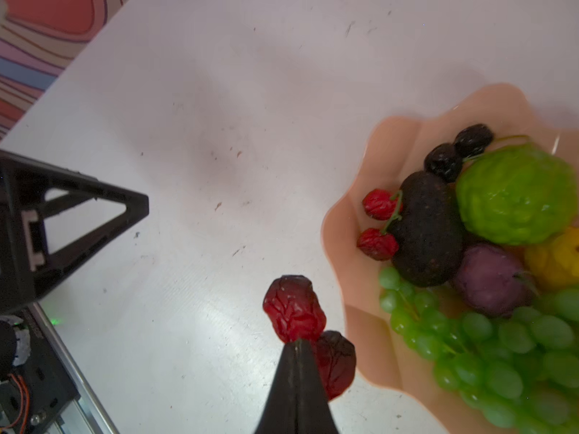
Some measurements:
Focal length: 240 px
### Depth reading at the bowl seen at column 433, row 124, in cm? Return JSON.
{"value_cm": 20.9}

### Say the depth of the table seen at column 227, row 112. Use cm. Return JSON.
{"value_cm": 30.8}

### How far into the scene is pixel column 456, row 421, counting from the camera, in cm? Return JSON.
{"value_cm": 17.1}

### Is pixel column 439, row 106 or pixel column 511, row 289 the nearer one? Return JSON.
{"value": "pixel column 511, row 289"}

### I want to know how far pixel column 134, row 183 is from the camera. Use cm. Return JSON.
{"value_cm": 31.5}

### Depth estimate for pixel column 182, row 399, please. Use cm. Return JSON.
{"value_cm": 25.9}

